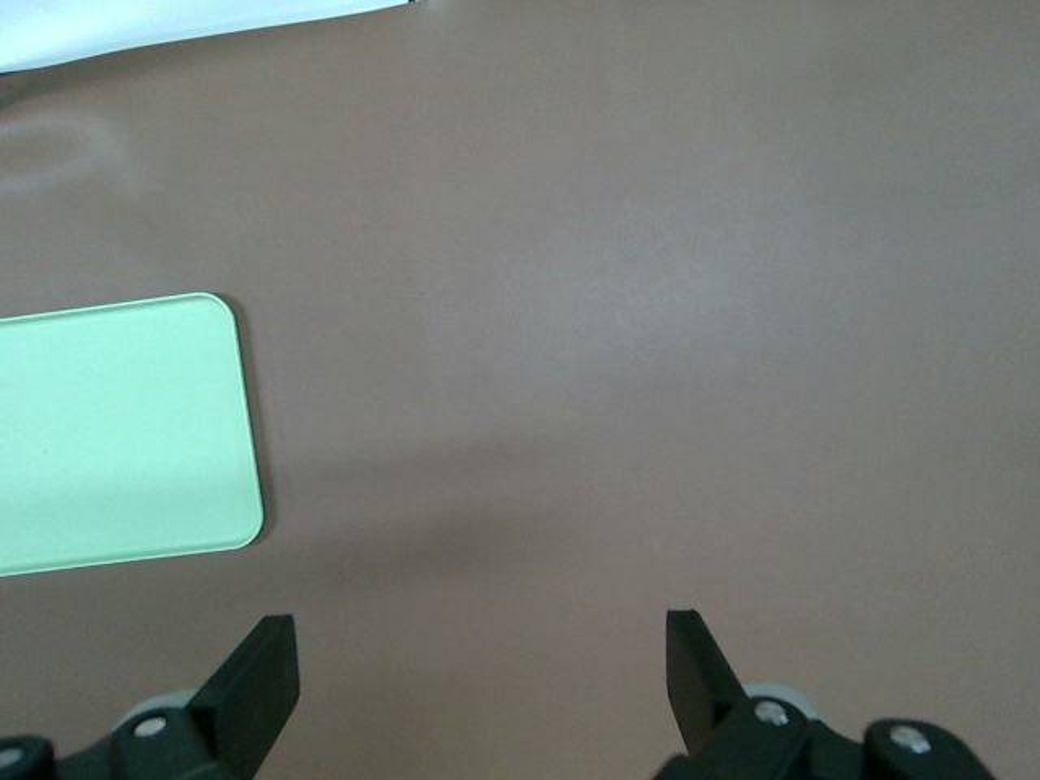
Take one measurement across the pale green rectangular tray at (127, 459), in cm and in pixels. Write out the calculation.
True size ≈ 26.7 cm
Opposite edges: (103, 306), (133, 559)
Size in pixels = √((133 − 103)² + (559 − 306)²) = 255 px
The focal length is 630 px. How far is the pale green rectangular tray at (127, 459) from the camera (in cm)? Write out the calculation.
Depth = focal length × true size / size in pixels = 630 × 26.7 / 255 = 66.0 cm
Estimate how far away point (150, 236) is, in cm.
64.3
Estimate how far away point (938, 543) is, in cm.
62.7
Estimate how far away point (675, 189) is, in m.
0.619
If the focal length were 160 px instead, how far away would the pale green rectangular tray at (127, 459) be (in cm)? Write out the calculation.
Depth = focal length × true size / size in pixels = 160 × 26.7 / 255 = 16.8 cm
